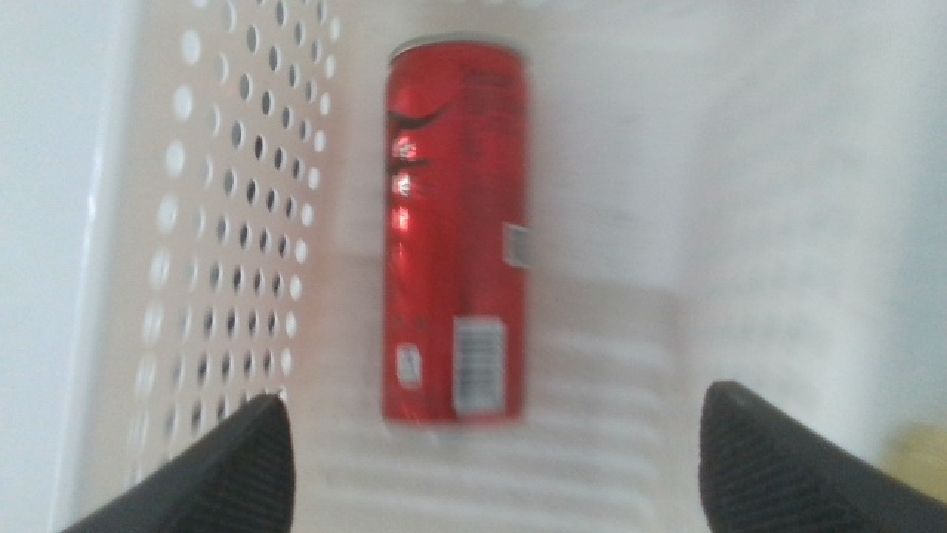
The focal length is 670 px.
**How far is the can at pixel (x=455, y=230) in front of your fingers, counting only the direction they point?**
around 123 mm

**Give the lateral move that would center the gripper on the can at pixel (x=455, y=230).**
10 mm left

